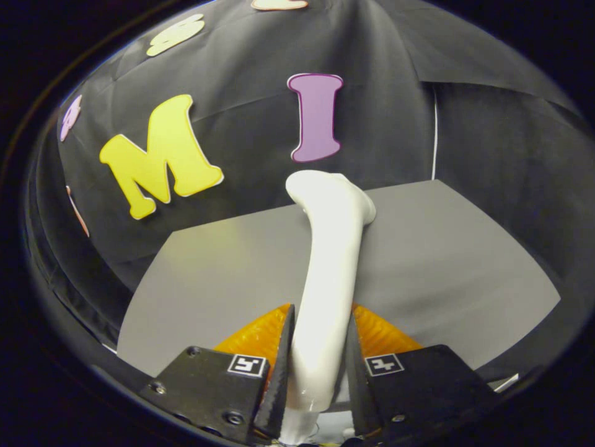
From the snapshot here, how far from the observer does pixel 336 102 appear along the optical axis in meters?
0.405

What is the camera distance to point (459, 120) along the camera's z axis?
305mm

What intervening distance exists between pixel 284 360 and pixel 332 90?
0.551 meters

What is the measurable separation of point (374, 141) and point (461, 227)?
385 millimetres

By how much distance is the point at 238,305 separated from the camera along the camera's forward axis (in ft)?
0.570

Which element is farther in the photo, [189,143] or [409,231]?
[189,143]

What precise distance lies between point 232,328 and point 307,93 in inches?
20.70

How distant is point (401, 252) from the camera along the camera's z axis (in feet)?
0.565

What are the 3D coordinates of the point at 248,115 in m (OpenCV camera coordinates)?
(-0.126, -0.294, 0.400)

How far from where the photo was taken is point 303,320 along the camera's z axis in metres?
0.108

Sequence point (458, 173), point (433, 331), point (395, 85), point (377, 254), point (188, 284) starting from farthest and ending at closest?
point (458, 173), point (395, 85), point (188, 284), point (377, 254), point (433, 331)

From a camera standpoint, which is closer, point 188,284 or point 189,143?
point 188,284

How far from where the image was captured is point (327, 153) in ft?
1.626

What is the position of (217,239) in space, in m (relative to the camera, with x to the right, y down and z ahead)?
(-0.125, 0.029, 0.294)

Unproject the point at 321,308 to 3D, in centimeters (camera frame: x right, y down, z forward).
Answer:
(1.3, 5.8, 10.9)

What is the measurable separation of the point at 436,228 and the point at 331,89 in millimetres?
438

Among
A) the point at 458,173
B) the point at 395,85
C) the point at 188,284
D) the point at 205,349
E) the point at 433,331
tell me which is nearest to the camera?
the point at 205,349

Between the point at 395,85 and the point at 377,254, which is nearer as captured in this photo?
the point at 377,254

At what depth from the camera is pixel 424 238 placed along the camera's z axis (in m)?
0.179

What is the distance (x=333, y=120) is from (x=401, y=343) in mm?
521

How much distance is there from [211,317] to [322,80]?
0.557 m

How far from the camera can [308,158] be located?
0.499m

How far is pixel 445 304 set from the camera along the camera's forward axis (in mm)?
108
